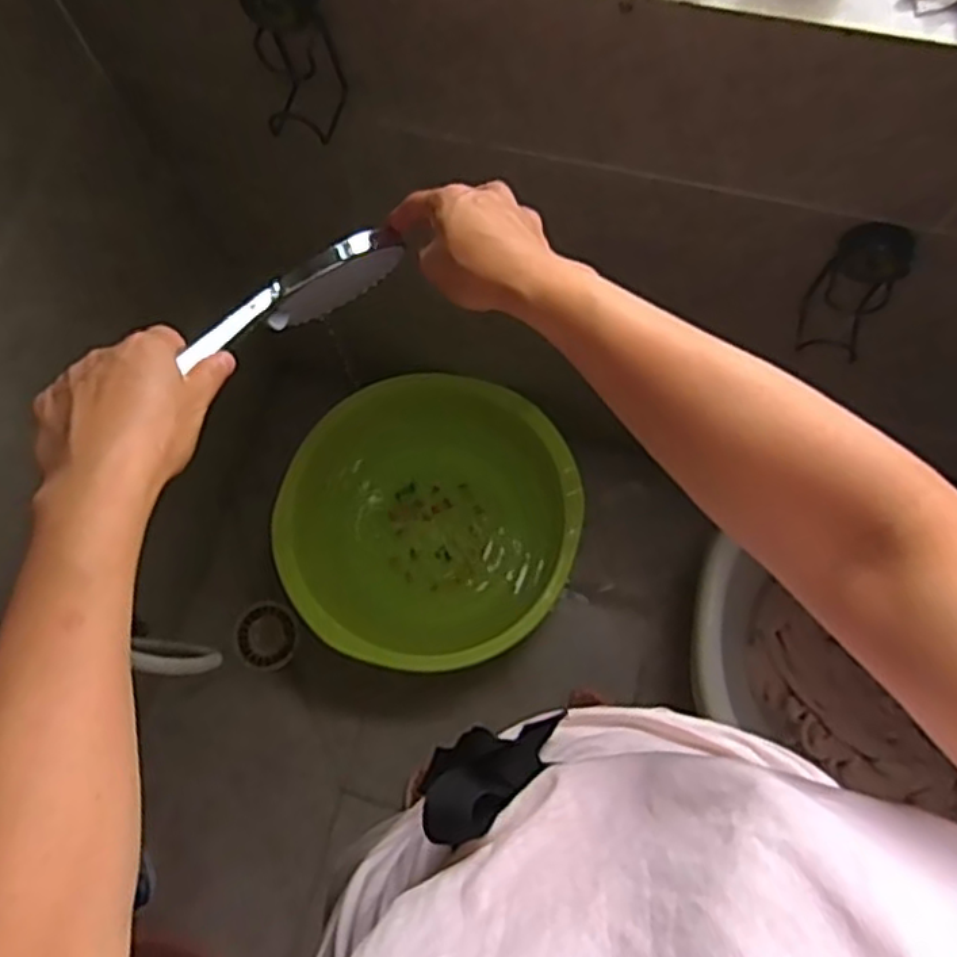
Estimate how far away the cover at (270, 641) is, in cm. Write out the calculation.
Edges: (267, 601), (267, 672)
Real size ≈ 11.8 cm
Size in the image = 672 − 601 = 71 px
Focal length ≈ 830 px
Distance from the camera = focal length × real size / size in the image = 830 × 11.8 / 71 = 137.9 cm
